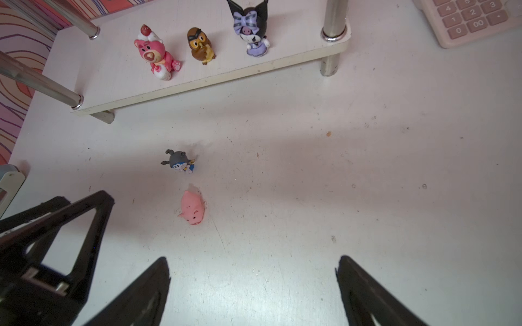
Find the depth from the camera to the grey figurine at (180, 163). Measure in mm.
295 millimeters

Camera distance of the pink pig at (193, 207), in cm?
28.0 centimeters

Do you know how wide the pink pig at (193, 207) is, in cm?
3.5 centimeters

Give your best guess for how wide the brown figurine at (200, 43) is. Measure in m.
0.030 meters

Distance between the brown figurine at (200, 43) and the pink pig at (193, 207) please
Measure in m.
0.222 meters

